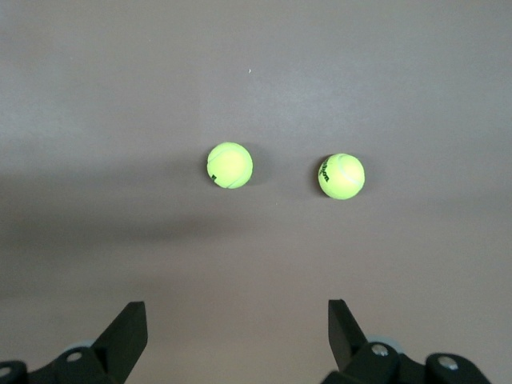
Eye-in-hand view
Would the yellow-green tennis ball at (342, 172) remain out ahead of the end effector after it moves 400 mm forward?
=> nope
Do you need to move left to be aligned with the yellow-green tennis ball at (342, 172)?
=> nope
